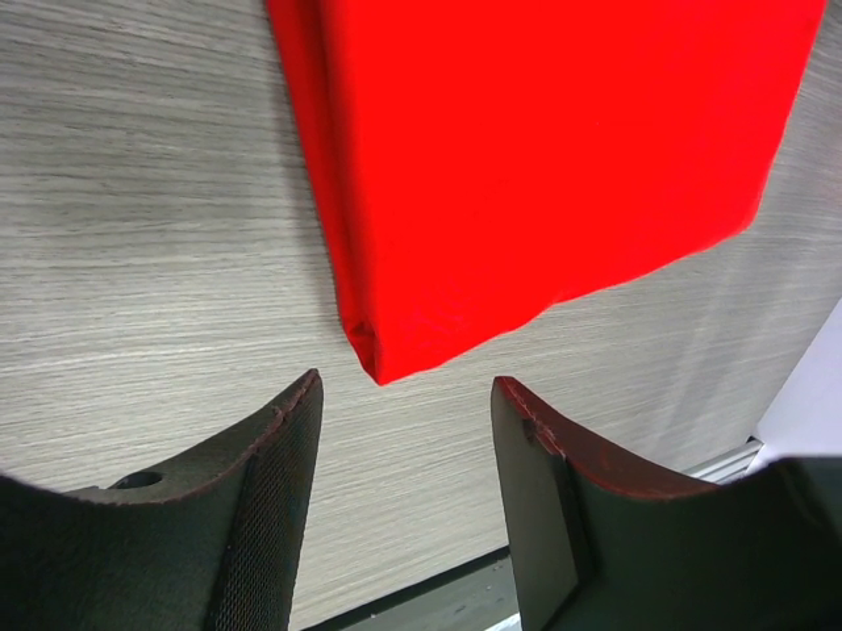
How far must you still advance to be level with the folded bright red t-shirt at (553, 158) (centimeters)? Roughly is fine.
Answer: 9cm
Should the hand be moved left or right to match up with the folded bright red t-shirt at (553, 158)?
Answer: right
